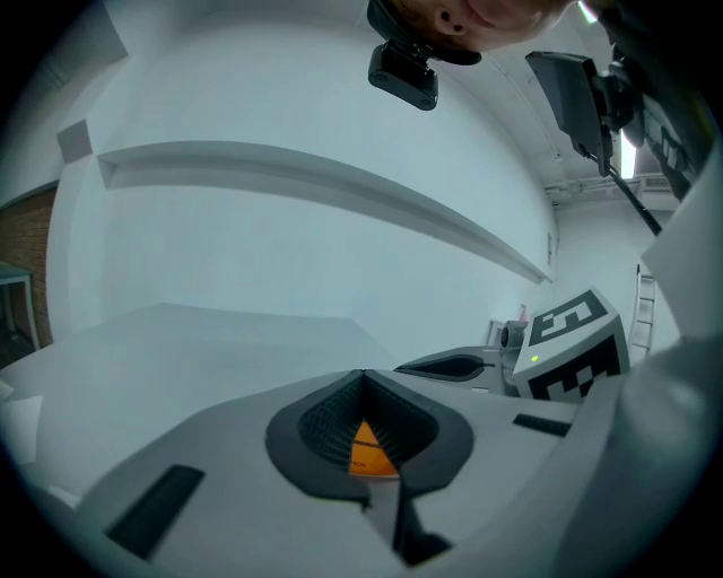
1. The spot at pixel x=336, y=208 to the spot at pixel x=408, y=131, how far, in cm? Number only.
61.3
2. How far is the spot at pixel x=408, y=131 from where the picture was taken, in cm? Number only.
73.1
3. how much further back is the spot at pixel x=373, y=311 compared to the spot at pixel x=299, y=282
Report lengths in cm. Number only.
16.3
